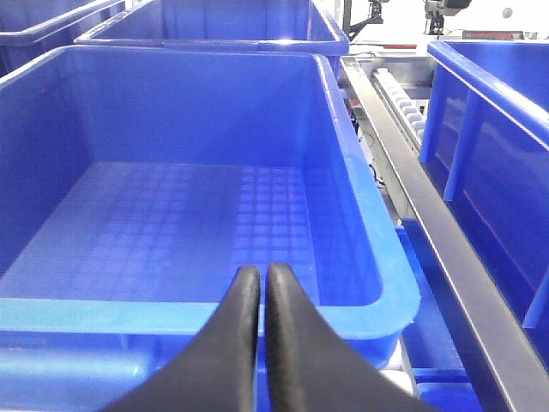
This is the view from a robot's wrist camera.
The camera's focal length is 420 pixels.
**Question:** Point (129,190) closer than point (263,273)? Format: JSON
**Answer:** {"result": false}

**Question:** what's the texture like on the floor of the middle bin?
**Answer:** a fine grid of little marks

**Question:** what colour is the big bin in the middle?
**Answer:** the big bin in the middle is blue.

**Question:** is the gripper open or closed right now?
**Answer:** the gripper looks closed, with its two fingers nearly touching.

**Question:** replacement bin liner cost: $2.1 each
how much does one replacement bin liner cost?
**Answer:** one replacement bin liner costs $2.1.

**Question:** Let me check the distance from point (271,140) to the empty blue bin located at (197,103). Measure in centimeters. Roughly is fine. Format: JSON
**Answer:** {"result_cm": 11}

**Question:** Of the empty blue bin located at (197,103) and the metal rail located at (446,250), which sits deeper in the scene? Format: JSON
**Answer:** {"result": "empty blue bin"}

